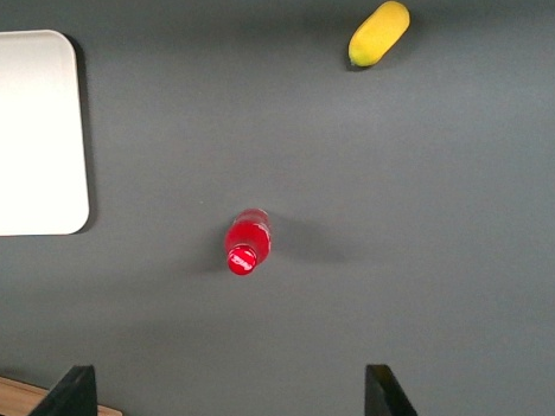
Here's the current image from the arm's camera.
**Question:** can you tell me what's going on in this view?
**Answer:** a grey surface is seen from above, with a small red bottle near the middle and a yellow, mango-like fruit toward the top right. part of a white tray or board with rounded corners shows on the left, and a bit of wood is in the bottom left corner. two dark gripper fingers poke in along the bottom edge.

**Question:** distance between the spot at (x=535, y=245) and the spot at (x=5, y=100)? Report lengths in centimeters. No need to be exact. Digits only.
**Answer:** 74

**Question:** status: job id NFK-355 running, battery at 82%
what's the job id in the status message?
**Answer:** NFK-355

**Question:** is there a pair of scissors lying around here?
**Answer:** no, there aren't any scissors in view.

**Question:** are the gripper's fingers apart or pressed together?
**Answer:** apart

